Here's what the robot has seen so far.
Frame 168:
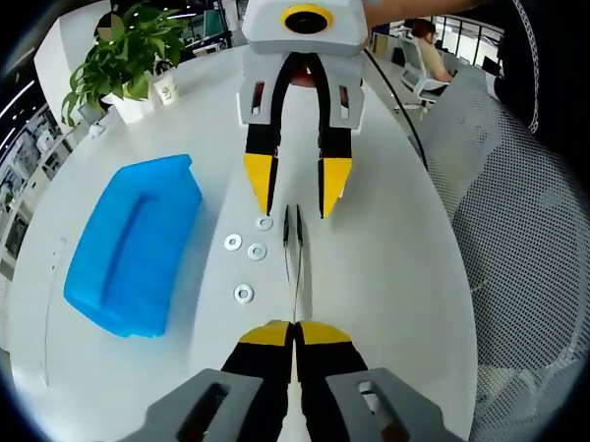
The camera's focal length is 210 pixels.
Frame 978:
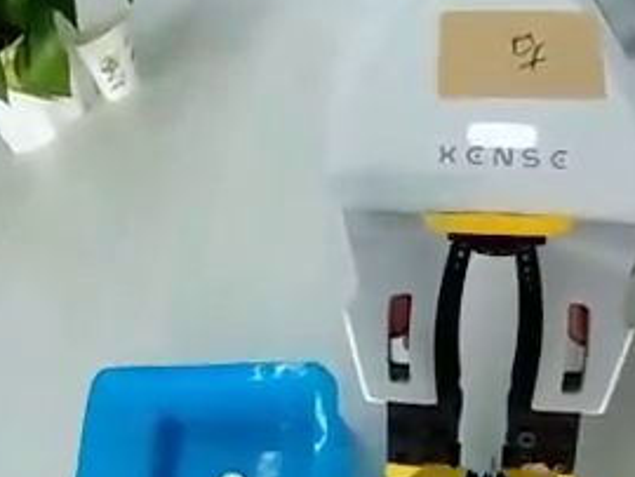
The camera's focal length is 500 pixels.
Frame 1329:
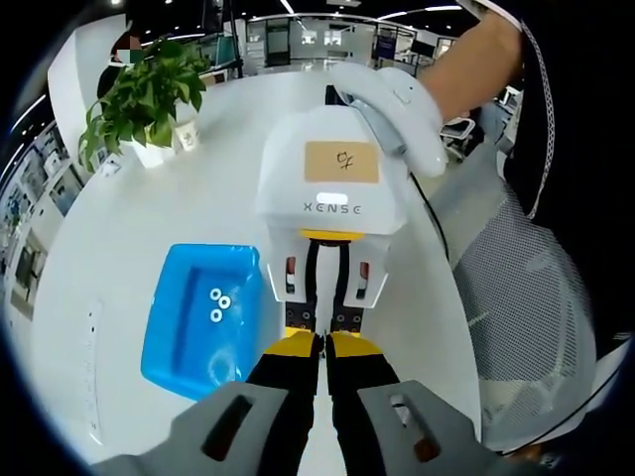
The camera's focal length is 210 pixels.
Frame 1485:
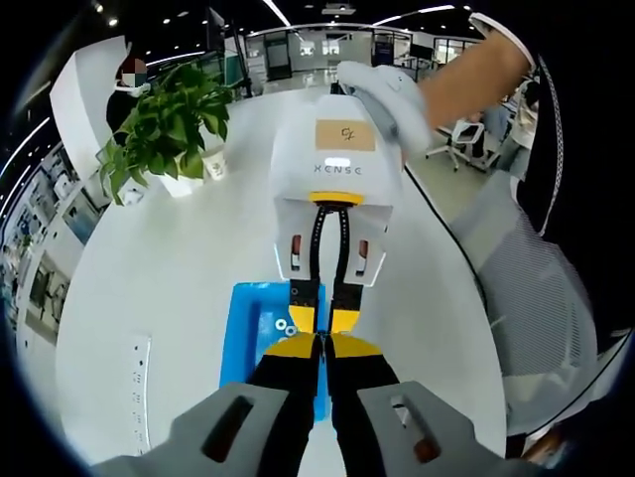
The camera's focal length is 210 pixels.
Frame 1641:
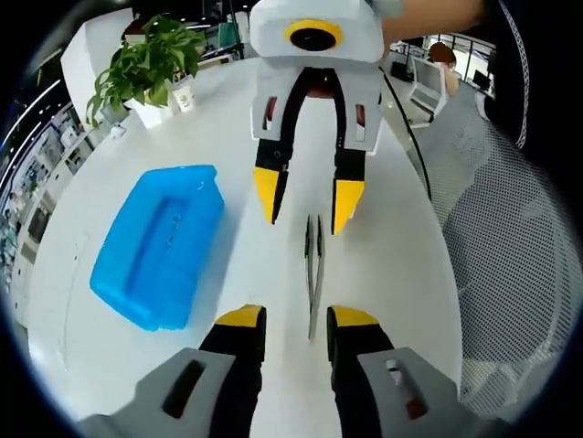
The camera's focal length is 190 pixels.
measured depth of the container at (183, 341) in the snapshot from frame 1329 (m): 0.19
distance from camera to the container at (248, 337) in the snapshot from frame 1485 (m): 0.26
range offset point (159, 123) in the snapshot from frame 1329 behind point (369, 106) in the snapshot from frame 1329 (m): 0.23
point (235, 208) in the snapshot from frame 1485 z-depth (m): 0.43
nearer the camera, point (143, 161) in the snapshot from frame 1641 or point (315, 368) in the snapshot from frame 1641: point (315, 368) in the snapshot from frame 1641
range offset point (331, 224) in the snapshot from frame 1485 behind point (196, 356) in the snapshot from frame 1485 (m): 0.15
